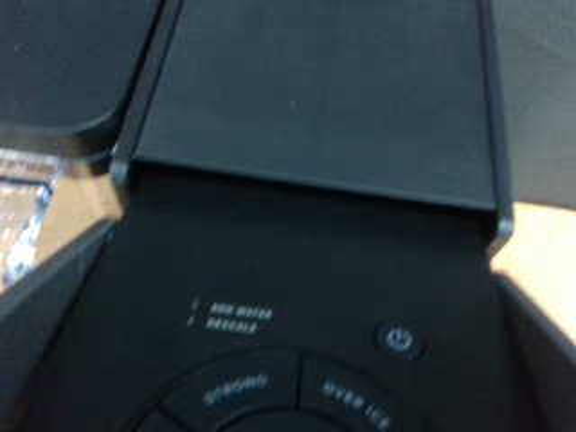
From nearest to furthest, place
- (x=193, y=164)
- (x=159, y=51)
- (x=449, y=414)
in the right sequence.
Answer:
(x=449, y=414)
(x=193, y=164)
(x=159, y=51)

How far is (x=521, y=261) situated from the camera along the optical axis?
19.83 inches

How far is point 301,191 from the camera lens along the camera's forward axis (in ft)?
0.53

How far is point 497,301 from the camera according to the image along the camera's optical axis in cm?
14.7

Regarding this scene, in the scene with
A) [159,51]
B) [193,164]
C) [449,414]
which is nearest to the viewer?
[449,414]

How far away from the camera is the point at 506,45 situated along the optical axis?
39.9 cm

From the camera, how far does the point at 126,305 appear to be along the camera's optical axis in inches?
5.33

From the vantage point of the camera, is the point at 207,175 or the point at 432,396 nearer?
the point at 432,396

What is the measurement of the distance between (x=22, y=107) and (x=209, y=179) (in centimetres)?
6.2

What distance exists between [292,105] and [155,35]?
0.05 metres

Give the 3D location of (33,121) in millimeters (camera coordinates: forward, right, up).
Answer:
(167, -79, 28)

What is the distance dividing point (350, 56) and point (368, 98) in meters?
0.02

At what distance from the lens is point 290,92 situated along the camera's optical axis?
0.578 ft

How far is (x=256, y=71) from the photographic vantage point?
7.06 inches

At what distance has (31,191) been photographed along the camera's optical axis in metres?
0.18

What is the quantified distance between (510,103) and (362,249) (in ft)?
1.13

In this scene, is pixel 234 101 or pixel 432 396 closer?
pixel 432 396

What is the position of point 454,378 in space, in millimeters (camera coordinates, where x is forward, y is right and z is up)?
(134, 38, -40)

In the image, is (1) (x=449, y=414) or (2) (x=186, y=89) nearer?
(1) (x=449, y=414)

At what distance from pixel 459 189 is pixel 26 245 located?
0.14 m

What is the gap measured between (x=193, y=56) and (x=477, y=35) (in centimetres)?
10.1

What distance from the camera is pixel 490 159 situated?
0.561ft

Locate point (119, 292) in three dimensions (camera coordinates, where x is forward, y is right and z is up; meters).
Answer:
(0.137, -0.044, -0.019)
